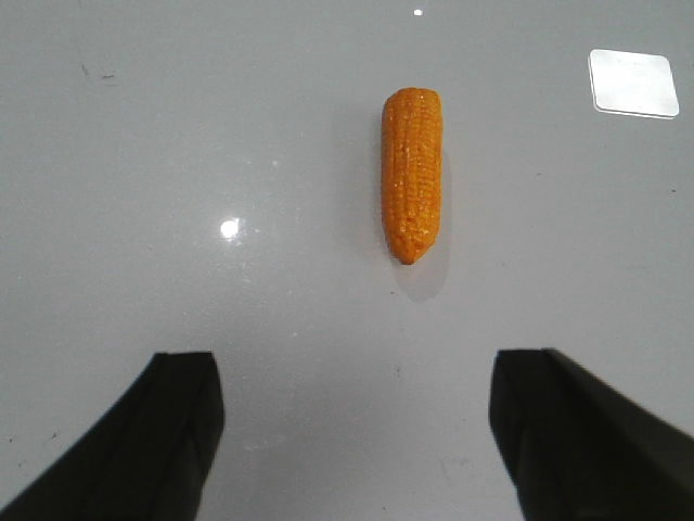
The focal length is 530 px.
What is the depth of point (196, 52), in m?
0.455
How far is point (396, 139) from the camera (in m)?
0.366
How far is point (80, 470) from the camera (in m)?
0.076
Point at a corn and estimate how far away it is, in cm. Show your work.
Position in the image: (413, 119)
Opposite edges: (382, 176), (440, 176)
Size in the image = 440 − 382 = 58 px
Actual size ≈ 3.9 cm
Distance from the camera = focal length × actual size ÷ size in the image = 530 × 3.9 ÷ 58 = 35.6 cm
